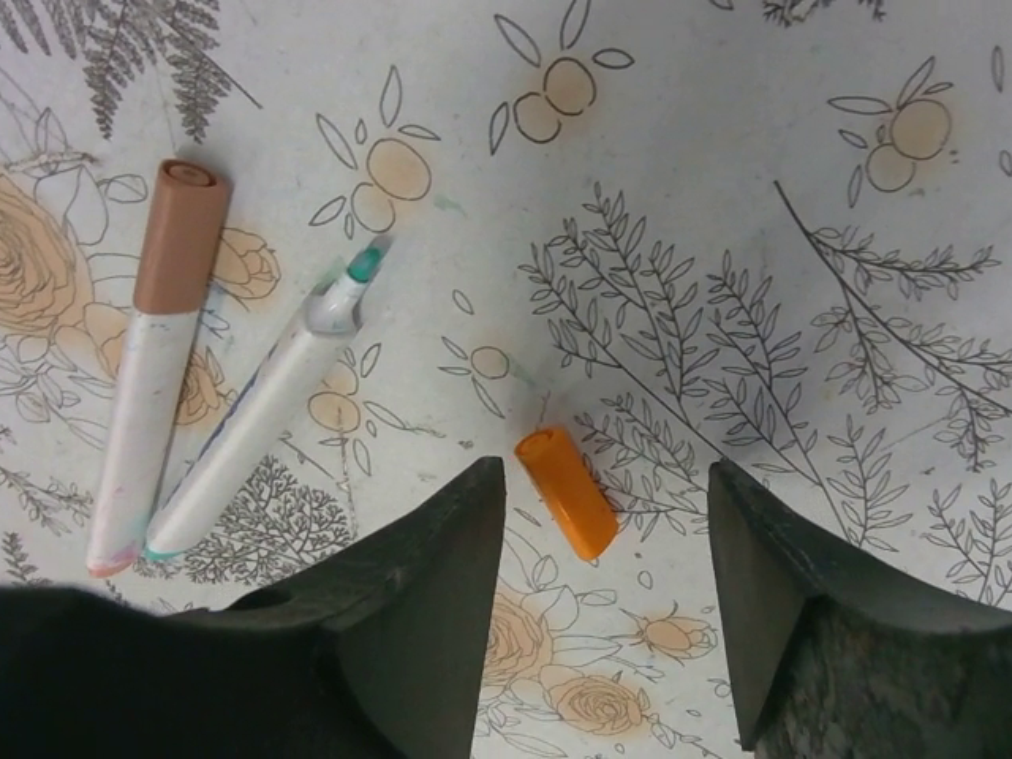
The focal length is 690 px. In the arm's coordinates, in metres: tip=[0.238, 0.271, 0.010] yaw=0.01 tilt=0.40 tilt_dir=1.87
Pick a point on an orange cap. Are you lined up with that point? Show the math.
Orange cap: pixel (565, 492)
Going straight down, the gripper lands at: (608, 448)
Offset right in the picture ≈ -0.009 m
Offset up in the picture ≈ -0.007 m
Picture right, in the arm's axes = (cos(yaw), sin(yaw)) = (cos(0.01), sin(0.01)) = (1.000, 0.010)
Picture up, in the arm's axes = (-sin(yaw), cos(yaw)) = (-0.010, 1.000)
Move = offset right × picture right + offset up × picture up = -0.009 × (1.000, 0.010) + (-0.007) × (-0.010, 1.000) = (-0.009, -0.007) m
Target = tip + move = (0.238, 0.271) + (-0.009, -0.007) = (0.229, 0.264) m
Length of the move = √((-0.009)² + (-0.007)²) = 0.011 m
Lined up (within 0.02 m)? 0.011 < 0.02, so yes
